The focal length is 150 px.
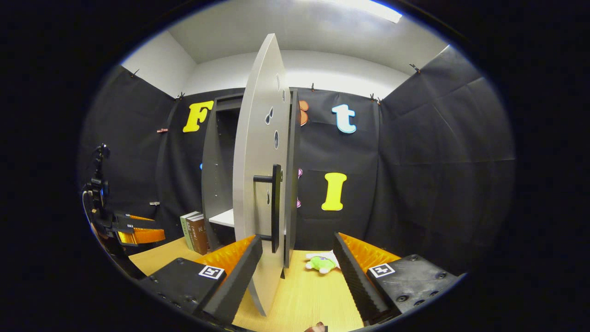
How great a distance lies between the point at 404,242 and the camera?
1.950 feet

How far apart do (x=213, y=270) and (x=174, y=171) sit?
1250mm

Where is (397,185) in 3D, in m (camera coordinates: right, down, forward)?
(0.640, 0.115, 0.773)

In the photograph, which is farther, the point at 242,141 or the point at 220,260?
the point at 242,141

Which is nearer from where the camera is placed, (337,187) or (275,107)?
(275,107)

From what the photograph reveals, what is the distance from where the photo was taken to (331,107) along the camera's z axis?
102.5cm

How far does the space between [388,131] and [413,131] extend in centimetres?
26.9

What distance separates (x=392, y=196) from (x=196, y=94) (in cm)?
184.6

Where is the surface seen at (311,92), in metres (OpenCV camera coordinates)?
(0.125, -0.705, 1.054)

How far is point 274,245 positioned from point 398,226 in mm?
898

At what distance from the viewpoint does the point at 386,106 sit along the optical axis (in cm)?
92.0

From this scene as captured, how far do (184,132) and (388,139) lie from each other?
5.177 ft

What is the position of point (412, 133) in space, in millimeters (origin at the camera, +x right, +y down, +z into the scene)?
(684, -239, 646)

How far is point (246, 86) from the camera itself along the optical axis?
0.167 meters

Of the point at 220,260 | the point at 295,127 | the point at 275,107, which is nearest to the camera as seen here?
the point at 220,260

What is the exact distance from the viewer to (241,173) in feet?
0.515

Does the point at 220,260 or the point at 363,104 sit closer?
the point at 220,260

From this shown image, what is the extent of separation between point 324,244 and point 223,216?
79.3cm

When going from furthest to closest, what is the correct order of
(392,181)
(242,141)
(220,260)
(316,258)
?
(392,181), (316,258), (242,141), (220,260)

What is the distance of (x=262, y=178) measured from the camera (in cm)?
18.5

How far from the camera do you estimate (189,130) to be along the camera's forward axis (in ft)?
3.048

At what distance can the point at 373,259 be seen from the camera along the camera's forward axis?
0.265 feet

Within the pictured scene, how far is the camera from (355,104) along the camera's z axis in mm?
1035
